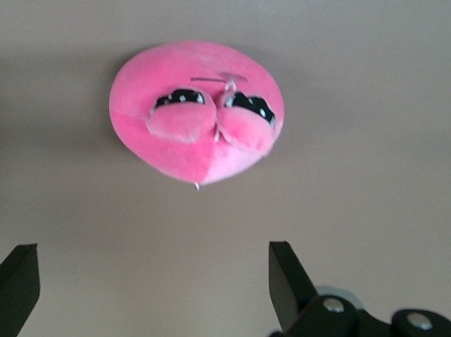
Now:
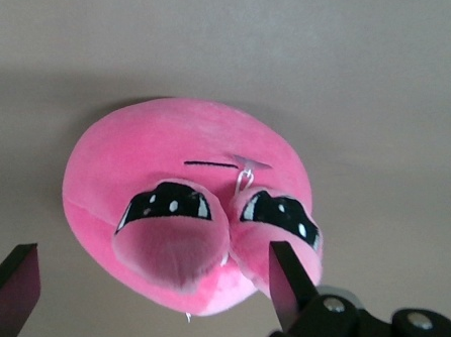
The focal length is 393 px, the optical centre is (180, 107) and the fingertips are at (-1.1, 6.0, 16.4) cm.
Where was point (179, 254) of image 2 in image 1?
[185, 121]
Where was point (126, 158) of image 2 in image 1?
[152, 78]
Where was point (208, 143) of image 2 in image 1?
[206, 67]
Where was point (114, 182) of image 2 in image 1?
[145, 94]
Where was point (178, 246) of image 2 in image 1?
[185, 117]
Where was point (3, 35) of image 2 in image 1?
[58, 1]
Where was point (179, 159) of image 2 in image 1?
[186, 77]
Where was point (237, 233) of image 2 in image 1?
[221, 113]
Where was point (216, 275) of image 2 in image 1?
[212, 148]
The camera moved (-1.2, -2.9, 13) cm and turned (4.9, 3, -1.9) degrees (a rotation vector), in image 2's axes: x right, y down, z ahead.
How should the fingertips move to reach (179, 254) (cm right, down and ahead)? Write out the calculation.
Same point in image 1: (185, 121)
Lens distortion: small
Corrected for the turn = (185, 121) rotated by (-4.9, -3, 1.9) degrees = (163, 155)
Parallax in y = 155 - 254 = -99 px
Pixels from centre = 155 - 107 = 48 px
Depth = (focal length × move down - pixels from centre × move ahead) / parallax = (393 × (-2.9) - 48 × 13) / (-99) = (-1139.7 - 624) / (-99) = -1763.7 / (-99) = 17.8 cm
Right of the camera = (x - centre x) × depth / focal length = (179 - 180) × 17.8 / 393 = 0.0 cm
Down from the camera = (y - centre y) × depth / focal length = (254 - 107) × 17.8 / 393 = 6.7 cm
From the fingertips = (right, down, depth) - fingertips = (0.0, 6.7, 17.8) - (-1.1, 6.0, 16.4) = (1.1, 0.7, 1.4) cm
Would the fingertips close on that exact spot? maybe
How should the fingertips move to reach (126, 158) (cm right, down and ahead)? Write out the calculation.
Same point in image 1: (152, 78)
Lens distortion: small
Corrected for the turn = (152, 78) rotated by (-4.9, -3, 1.9) degrees = (132, 110)
Parallax in y = 110 - 158 = -48 px
Pixels from centre = 110 - 107 = 3 px
Depth = (focal length × move down - pixels from centre × move ahead) / parallax = (393 × (-2.9) - 3 × 13) / (-48) = (-1139.7 - 39) / (-48) = -1178.7 / (-48) = 24.6 cm
Right of the camera = (x - centre x) × depth / focal length = (126 - 180) × 24.6 / 393 = -3.4 cm
Down from the camera = (y - centre y) × depth / focal length = (158 - 107) × 24.6 / 393 = 3.2 cm
From the fingertips = (right, down, depth) - fingertips = (-3.4, 3.2, 24.6) - (-1.1, 6.0, 16.4) = (-2.3, -2.8, 8.2) cm
Would the fingertips close on that exact spot? no
